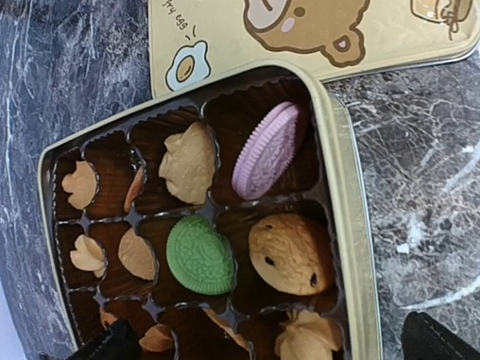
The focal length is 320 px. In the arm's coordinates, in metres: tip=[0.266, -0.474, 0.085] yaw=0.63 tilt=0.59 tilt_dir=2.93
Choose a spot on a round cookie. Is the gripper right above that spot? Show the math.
Round cookie: at (290, 254)
Where the gripper would land: (299, 308)
Error right in the picture: about -0.005 m
Error up in the picture: about 0.021 m
Picture right, in the arm's axes = (cos(yaw), sin(yaw)) = (cos(0.63), sin(0.63)) = (0.808, 0.589)
Picture up, in the arm's axes = (-sin(yaw), cos(yaw)) = (-0.589, 0.808)
Move = error right * picture right + error up * picture up = -0.005 * (0.808, 0.589) + 0.021 * (-0.589, 0.808) = (-0.016, 0.014) m
New position = tip + move = (0.266, -0.474) + (-0.016, 0.014) = (0.250, -0.460) m
Distance to move = sqrt((-0.016)^2 + 0.014^2) = 0.021 m
Lined up (within 0.02 m)? 0.021 >= 0.02, so no
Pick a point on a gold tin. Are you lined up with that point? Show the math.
Gold tin: at (123, 144)
Where the gripper would land: (299, 308)
Error right in the picture: about -0.092 m
Error up in the picture: about 0.068 m
Picture right, in the arm's axes = (cos(yaw), sin(yaw)) = (cos(0.63), sin(0.63)) = (0.808, 0.589)
Picture up, in the arm's axes = (-sin(yaw), cos(yaw)) = (-0.589, 0.808)
Move = error right * picture right + error up * picture up = -0.092 * (0.808, 0.589) + 0.068 * (-0.589, 0.808) = (-0.114, 0.001) m
New position = tip + move = (0.266, -0.474) + (-0.114, 0.001) = (0.152, -0.473) m
Distance to move = sqrt((-0.114)^2 + 0.001^2) = 0.114 m
Lined up (within 0.02 m)? 0.114 >= 0.02, so no
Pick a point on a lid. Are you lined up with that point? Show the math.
Lid: at (334, 7)
Where the gripper would land: (299, 308)
Error right in the picture: about 0.011 m
Error up in the picture: about 0.131 m
Picture right, in the arm's axes = (cos(yaw), sin(yaw)) = (cos(0.63), sin(0.63)) = (0.808, 0.589)
Picture up, in the arm's axes = (-sin(yaw), cos(yaw)) = (-0.589, 0.808)
Move = error right * picture right + error up * picture up = 0.011 * (0.808, 0.589) + 0.131 * (-0.589, 0.808) = (-0.068, 0.112) m
New position = tip + move = (0.266, -0.474) + (-0.068, 0.112) = (0.198, -0.362) m
Distance to move = sqrt((-0.068)^2 + 0.112^2) = 0.131 m
Lined up (within 0.02 m)? 0.131 >= 0.02, so no
